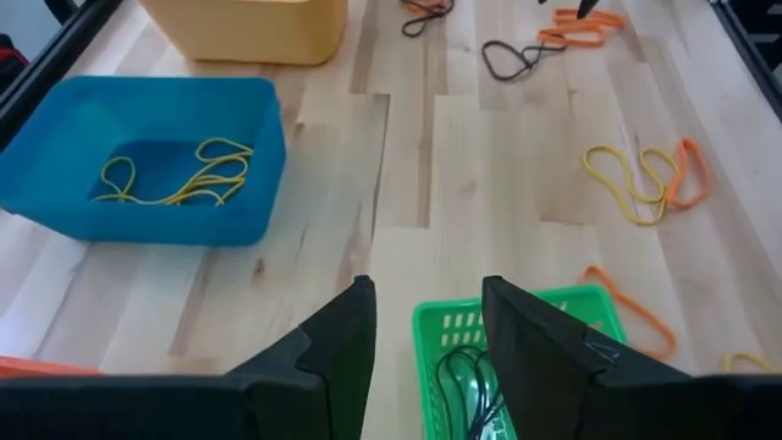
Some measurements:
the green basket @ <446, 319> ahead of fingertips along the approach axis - 10 cm
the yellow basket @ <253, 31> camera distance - 38 cm
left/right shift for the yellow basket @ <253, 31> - 15 cm left
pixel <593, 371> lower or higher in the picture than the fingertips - lower
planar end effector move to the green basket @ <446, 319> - 2 cm right, 8 cm down
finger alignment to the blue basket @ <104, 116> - 27 cm left, 3 cm up
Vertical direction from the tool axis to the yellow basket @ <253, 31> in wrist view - up
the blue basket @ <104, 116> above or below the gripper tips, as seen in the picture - above
